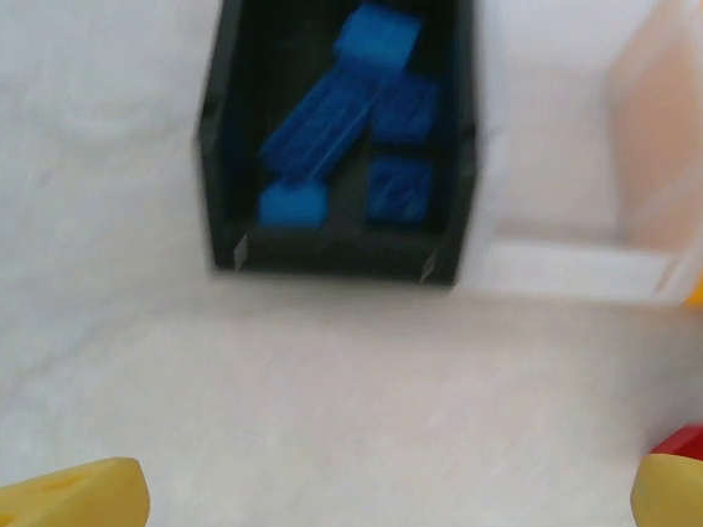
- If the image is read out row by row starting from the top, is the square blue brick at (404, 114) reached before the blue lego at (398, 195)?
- yes
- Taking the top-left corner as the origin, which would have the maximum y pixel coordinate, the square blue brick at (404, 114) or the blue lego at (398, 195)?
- the blue lego
